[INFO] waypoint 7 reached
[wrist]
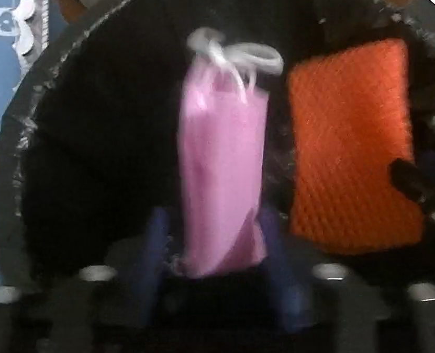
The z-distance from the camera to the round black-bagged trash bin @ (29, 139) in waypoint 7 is 140 millimetres.
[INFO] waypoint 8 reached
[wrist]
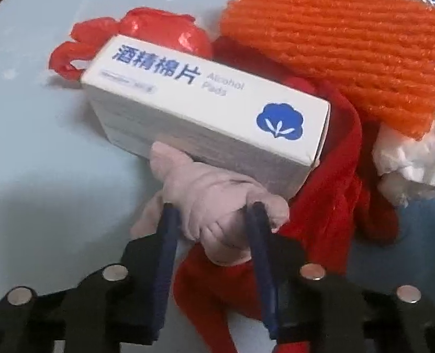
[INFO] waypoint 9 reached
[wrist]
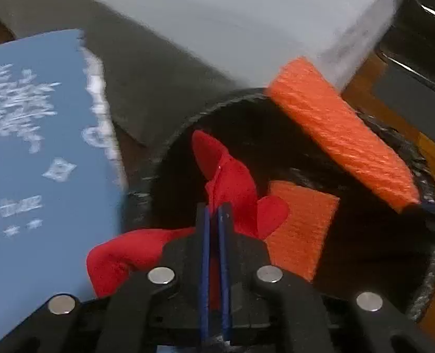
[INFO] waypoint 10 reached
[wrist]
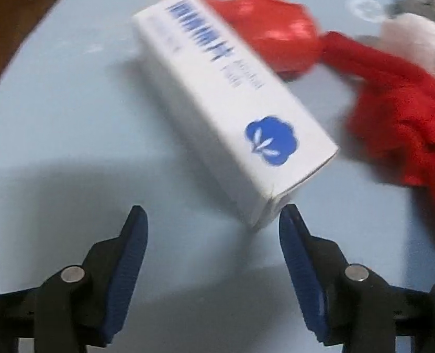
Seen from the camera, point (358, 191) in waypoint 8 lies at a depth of 142 millimetres.
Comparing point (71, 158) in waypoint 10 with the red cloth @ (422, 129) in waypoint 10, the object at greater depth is point (71, 158) in waypoint 10.
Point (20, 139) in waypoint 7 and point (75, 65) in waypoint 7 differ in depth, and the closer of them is point (20, 139) in waypoint 7.
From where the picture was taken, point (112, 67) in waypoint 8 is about 127 millimetres away.
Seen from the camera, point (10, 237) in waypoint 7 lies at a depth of 123 millimetres.
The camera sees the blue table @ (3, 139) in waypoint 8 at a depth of 169 millimetres.
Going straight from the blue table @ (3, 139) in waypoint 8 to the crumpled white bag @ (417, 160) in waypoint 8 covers 227 millimetres.
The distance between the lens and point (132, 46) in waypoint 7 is 191 millimetres.
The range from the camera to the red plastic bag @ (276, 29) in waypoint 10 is 148 millimetres.
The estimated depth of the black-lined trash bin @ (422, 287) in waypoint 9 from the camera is 257 millimetres.
